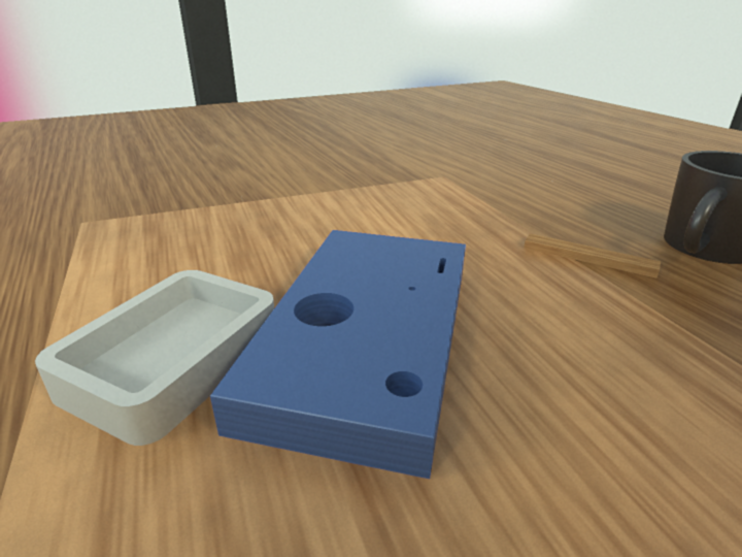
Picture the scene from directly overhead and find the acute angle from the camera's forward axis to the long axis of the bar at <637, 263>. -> 61 deg
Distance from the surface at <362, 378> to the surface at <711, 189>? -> 31cm
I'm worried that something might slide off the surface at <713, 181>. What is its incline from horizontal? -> 88 deg
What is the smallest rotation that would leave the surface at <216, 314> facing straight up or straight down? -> 0 deg
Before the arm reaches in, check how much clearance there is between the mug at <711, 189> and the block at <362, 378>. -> 15cm
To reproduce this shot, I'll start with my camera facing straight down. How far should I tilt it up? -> 60 deg
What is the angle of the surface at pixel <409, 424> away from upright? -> 90 deg
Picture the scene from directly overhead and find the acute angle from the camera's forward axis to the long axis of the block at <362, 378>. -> 13 deg
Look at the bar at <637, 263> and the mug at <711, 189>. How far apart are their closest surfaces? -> 2cm
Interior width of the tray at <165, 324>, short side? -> 6cm
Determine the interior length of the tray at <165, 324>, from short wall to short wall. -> 9cm
